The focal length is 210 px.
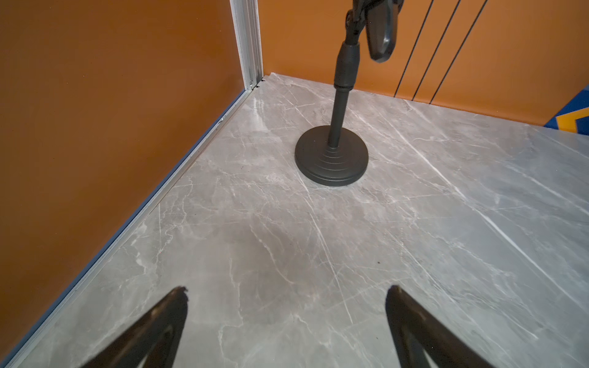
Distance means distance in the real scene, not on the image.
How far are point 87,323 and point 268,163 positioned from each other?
0.26m

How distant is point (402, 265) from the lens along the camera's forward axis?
229mm

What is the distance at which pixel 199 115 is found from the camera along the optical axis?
386mm

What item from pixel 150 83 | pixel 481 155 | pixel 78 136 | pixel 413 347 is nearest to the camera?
pixel 413 347

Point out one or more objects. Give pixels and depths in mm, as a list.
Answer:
- round-based stand (332,160): 298 mm

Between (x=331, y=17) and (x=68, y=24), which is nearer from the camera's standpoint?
(x=68, y=24)

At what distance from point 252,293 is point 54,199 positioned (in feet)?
0.76

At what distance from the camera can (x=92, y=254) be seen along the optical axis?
0.876 feet

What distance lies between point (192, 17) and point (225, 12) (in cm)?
9.4

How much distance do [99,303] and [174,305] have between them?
0.675 ft

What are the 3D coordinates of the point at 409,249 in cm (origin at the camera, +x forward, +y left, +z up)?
(24.0, -14.1, -7.5)

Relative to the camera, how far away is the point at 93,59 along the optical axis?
224 millimetres

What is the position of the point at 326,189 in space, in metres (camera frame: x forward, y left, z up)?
(0.292, -0.054, -0.011)

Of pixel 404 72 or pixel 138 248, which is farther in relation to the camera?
pixel 404 72

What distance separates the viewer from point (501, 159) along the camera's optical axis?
321mm

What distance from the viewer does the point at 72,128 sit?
22.1cm

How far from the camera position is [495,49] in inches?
13.83

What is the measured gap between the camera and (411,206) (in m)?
0.27
